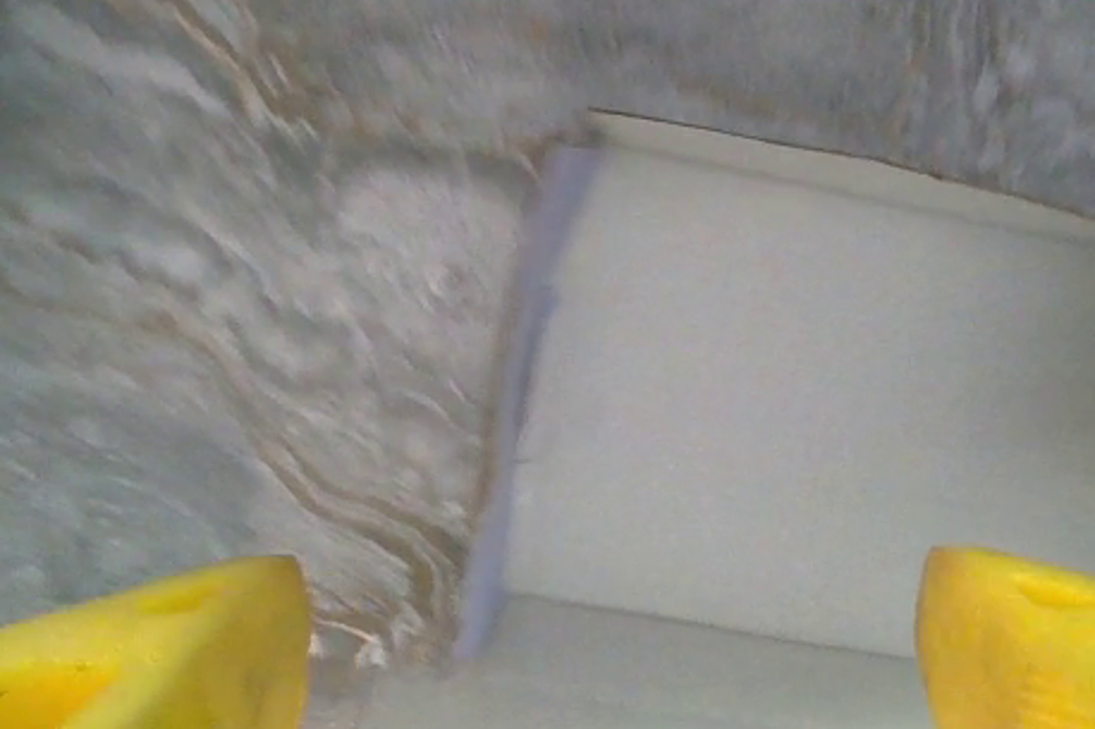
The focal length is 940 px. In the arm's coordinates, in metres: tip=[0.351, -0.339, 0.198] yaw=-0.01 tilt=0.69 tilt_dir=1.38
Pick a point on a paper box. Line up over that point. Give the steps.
Paper box: pixel (849, 395)
Going straight down, the gripper lands at: (514, 522)
Gap right in the picture ≈ 0.100 m
Gap up in the picture ≈ 0.037 m
Picture right, in the arm's axes = (cos(yaw), sin(yaw)) = (cos(-0.01), sin(-0.01)) = (1.000, -0.010)
Picture up, in the arm's axes = (-sin(yaw), cos(yaw)) = (0.010, 1.000)
Move = gap right × picture right + gap up × picture up = 0.100 × (1.000, -0.010) + 0.037 × (0.010, 1.000) = (0.100, 0.036) m
New position = tip + move = (0.351, -0.339) + (0.100, 0.036) = (0.451, -0.303) m
Length of the move = √(0.100² + 0.036²) = 0.106 m
Lined up before moving (within 0.02 m)? 0.106 ≥ 0.02, so no
